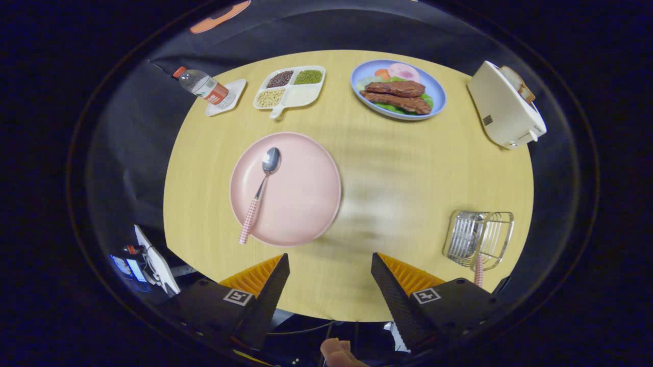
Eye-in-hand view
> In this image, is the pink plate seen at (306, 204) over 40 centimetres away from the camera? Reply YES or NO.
NO
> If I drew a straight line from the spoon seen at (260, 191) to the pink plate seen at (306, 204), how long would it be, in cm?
roughly 8.8 centimetres
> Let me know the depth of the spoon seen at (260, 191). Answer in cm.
It's roughly 27.7 centimetres from the lens.
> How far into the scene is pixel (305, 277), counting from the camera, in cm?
Estimated at 26.3 centimetres.
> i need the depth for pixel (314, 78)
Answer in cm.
It's roughly 30.0 centimetres from the lens.
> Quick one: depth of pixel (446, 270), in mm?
Depth: 225 millimetres.
